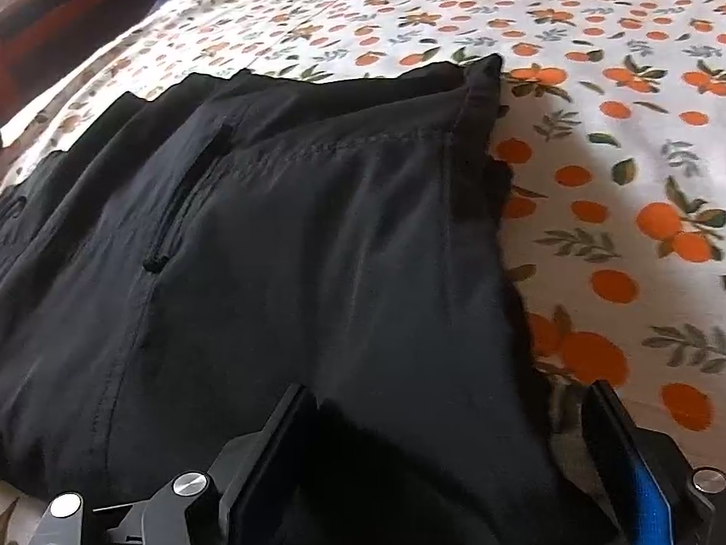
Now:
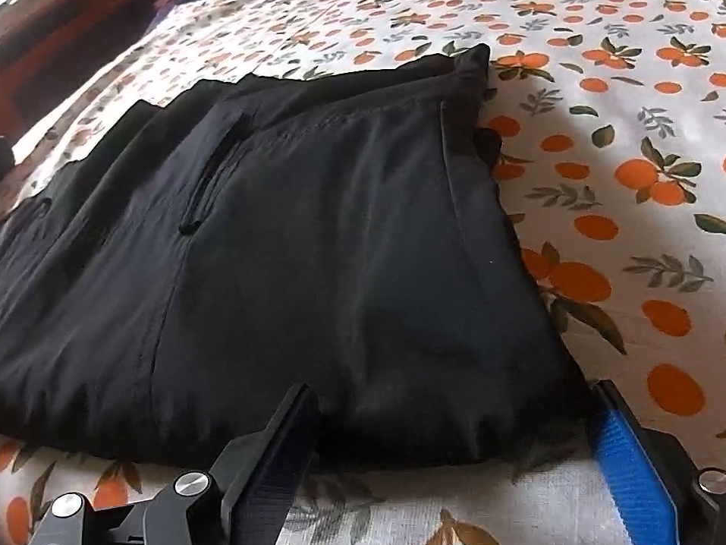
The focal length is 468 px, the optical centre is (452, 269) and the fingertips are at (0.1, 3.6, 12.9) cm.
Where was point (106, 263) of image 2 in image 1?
[74, 283]
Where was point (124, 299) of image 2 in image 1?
[88, 336]
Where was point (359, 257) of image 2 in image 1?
[341, 332]
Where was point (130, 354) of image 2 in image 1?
[87, 411]
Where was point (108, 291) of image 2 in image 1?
[73, 320]
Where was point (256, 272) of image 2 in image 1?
[223, 333]
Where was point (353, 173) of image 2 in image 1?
[342, 218]
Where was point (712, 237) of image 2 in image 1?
out of view
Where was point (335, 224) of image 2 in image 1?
[317, 282]
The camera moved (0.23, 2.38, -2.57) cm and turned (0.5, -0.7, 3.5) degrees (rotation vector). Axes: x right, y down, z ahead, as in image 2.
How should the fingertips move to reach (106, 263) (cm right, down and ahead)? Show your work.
In image 1: (74, 283)
Lens distortion: too large to triangulate
Depth by eye ≈ 19.1 cm
Right of the camera ≈ -17.7 cm
Down from the camera ≈ -0.3 cm
From the fingertips = (right, down, depth) - fingertips = (-17.7, -0.3, 19.1) - (0.1, 3.6, 12.9) = (-17.8, -3.9, 6.2) cm
Would closing now pinch that exact spot? no
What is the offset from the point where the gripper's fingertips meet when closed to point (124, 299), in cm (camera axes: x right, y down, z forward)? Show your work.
In image 1: (88, 336)
Lens distortion: too large to triangulate
Depth by eye ≈ 16.2 cm
Right of the camera ≈ -13.9 cm
Down from the camera ≈ 1.3 cm
From the fingertips = (right, down, depth) - fingertips = (-13.9, 1.3, 16.2) - (0.1, 3.6, 12.9) = (-14.0, -2.3, 3.3) cm
Would closing now pinch that exact spot? no
